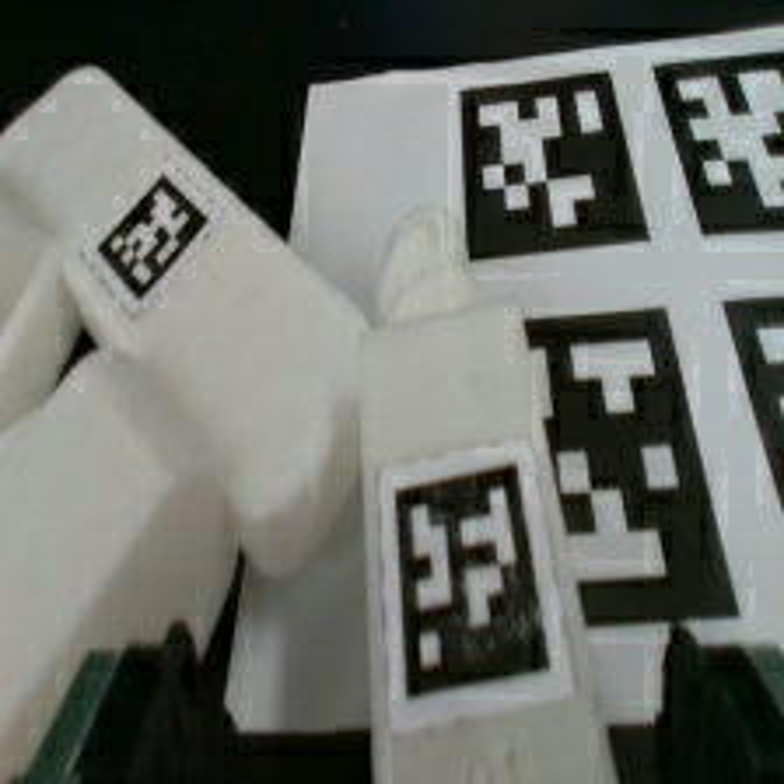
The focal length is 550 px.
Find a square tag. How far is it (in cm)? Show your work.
Pixel: (544, 166)
Endpoints: (467, 177), (626, 155)
Span in the image = √((626 − 467)² + (177 − 155)²) = 161 px
Physical span ≈ 4.7 cm
Depth = focal length × physical span ÷ span in the image = 550 × 4.7 ÷ 161 = 16.1 cm
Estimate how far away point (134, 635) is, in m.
0.095
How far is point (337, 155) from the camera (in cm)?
17.9
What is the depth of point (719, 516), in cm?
11.5
